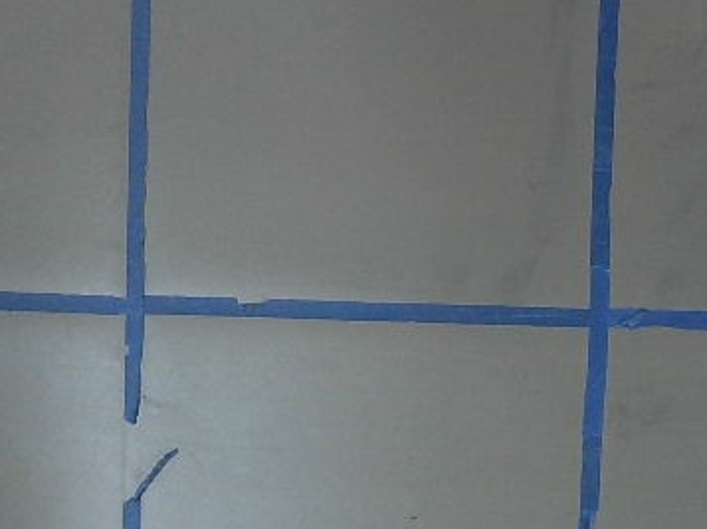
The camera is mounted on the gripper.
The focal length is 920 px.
(1) Range to pixel <585, 385>?
Solution: approximately 471 millimeters
(2) Checking: how far is pixel <163, 325> from my camera right now?
Solution: approximately 502 millimeters
(3) If I drew a straight line from pixel <525, 74> to pixel <585, 385>, how long would it be?
Solution: approximately 166 millimeters
(4) Can you tell how far pixel <456, 391> is from the camera?
Solution: approximately 481 millimeters
(5) So is pixel <525, 74> further from the camera than 200 millimeters, would you say?
Solution: yep
(6) distance pixel <704, 506> and pixel <464, 163>
Solution: approximately 221 millimeters
(7) depth from camera for pixel <222, 502>
Solution: approximately 499 millimeters
(8) What's the camera's distance to pixel <464, 163>?
Solution: approximately 479 millimeters
